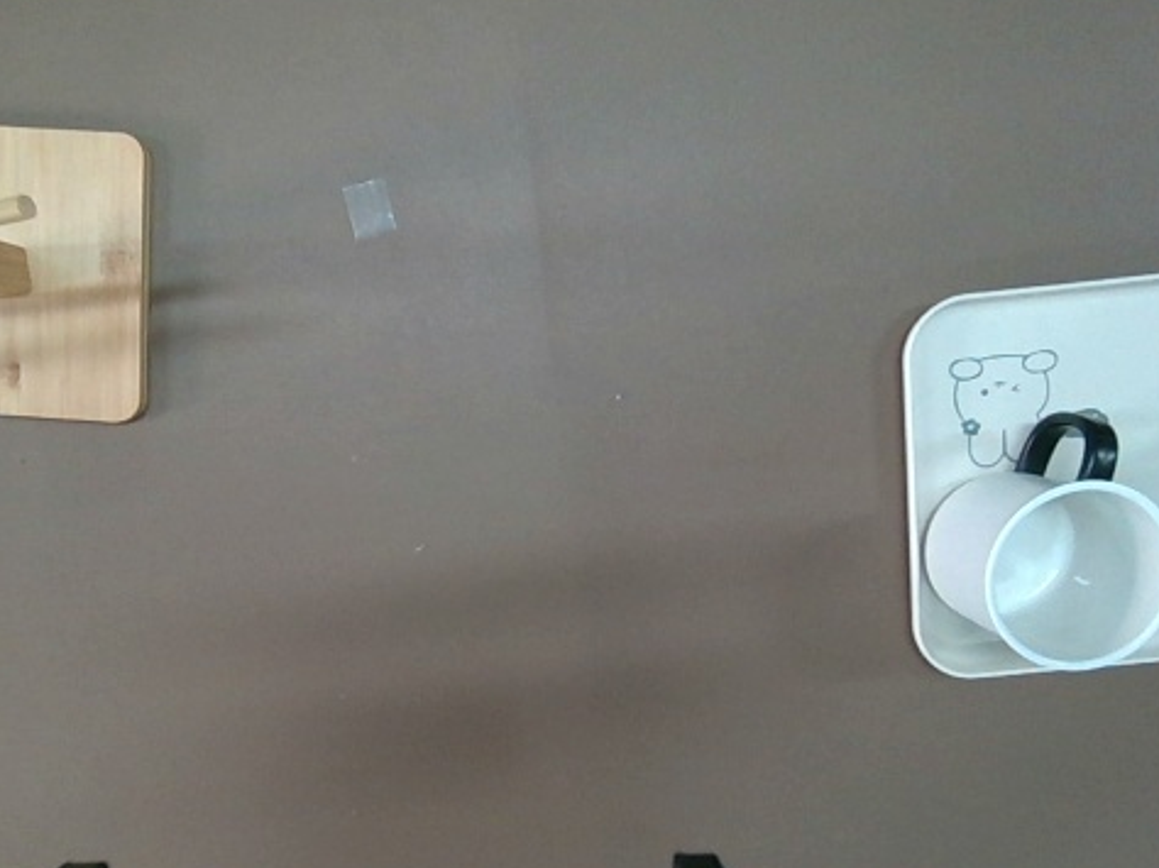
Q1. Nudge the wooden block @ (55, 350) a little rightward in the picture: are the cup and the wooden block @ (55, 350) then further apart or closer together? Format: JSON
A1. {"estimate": "closer together"}

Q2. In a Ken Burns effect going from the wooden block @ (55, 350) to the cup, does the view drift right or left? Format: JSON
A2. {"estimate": "right"}

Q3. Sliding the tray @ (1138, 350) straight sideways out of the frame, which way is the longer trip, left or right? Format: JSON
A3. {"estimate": "left"}

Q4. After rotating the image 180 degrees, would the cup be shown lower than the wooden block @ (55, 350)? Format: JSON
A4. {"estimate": "no"}

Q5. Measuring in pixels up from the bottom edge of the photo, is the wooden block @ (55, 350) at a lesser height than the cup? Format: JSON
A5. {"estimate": "no"}

